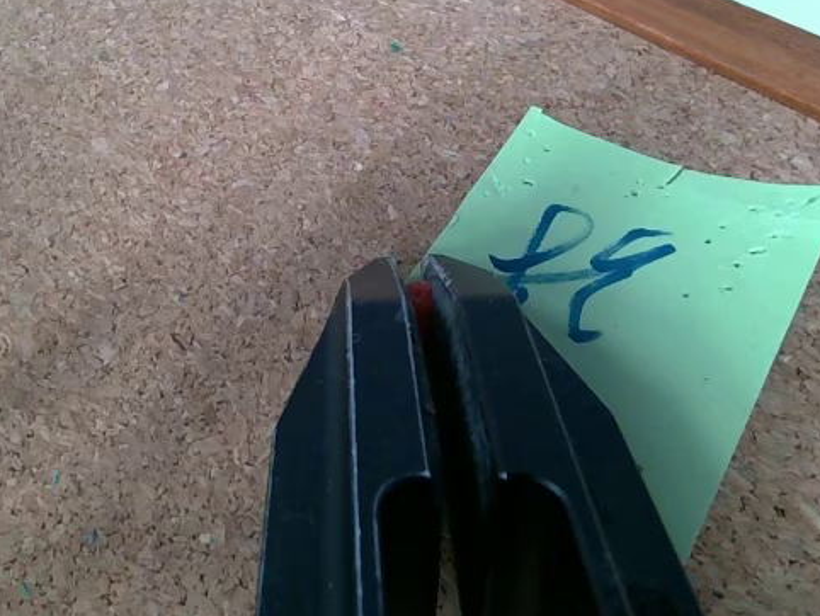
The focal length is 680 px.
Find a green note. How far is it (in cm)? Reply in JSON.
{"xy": [664, 273], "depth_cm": 10.2}
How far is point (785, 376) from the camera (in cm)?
9.3
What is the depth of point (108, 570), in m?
0.09
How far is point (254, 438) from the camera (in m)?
0.10
